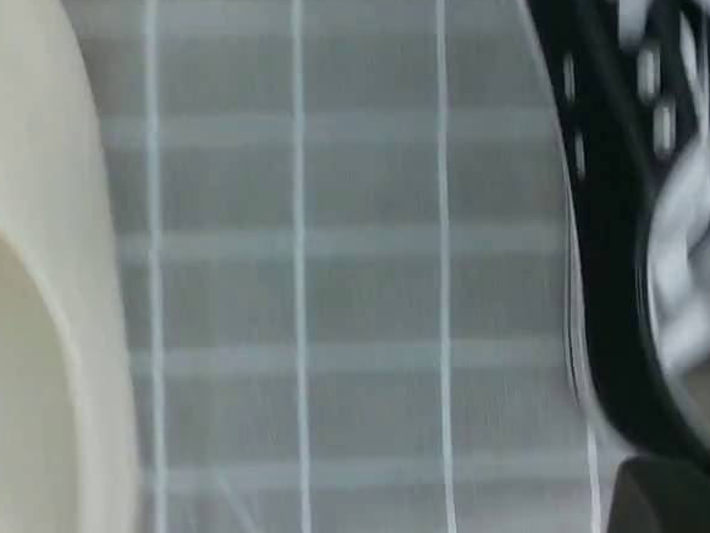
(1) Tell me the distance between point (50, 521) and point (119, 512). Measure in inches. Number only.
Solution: 0.8
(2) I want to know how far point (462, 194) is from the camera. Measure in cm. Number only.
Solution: 35.1
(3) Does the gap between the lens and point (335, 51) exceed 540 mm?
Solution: no
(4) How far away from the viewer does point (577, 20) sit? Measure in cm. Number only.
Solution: 32.1
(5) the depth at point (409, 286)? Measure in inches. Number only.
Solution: 13.7
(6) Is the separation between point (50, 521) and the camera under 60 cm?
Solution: yes
